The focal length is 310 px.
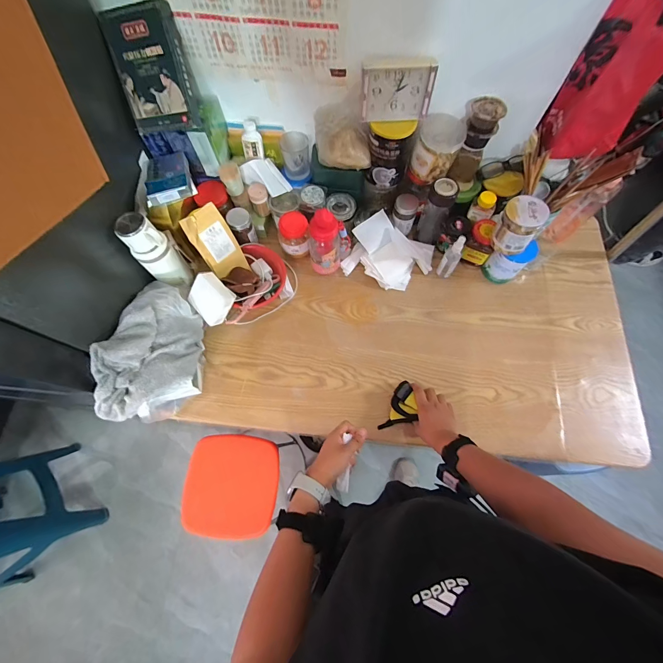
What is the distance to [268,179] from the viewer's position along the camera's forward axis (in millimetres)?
785

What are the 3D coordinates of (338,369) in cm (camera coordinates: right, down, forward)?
(1.8, 9.3, 76.6)

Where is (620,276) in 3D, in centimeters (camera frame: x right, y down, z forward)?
(163.3, -31.3, 176.5)

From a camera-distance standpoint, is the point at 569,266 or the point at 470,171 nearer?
the point at 470,171

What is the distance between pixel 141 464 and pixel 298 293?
44.06 inches

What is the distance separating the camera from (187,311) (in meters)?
0.73

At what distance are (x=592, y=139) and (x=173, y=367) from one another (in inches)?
38.96

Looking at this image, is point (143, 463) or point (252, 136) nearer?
point (252, 136)

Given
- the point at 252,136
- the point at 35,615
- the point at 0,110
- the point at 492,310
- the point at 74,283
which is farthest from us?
the point at 35,615

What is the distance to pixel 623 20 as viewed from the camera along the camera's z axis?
498 millimetres

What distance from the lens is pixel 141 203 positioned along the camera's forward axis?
70.0 centimetres

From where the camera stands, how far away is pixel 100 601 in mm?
1191

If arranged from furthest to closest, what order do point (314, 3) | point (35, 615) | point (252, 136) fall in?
point (35, 615)
point (252, 136)
point (314, 3)

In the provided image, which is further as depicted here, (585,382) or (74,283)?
(585,382)

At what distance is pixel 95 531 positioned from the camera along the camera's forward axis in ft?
4.13

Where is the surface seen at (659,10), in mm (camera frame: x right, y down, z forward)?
(482, -471, 458)

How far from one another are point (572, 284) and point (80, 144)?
108.8 centimetres

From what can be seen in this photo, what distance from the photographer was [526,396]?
2.396 feet

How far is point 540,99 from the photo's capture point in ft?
2.18

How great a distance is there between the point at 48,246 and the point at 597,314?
1244 mm

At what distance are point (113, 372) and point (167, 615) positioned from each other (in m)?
1.12

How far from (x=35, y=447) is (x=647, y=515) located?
266.3cm

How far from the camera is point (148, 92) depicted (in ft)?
2.06
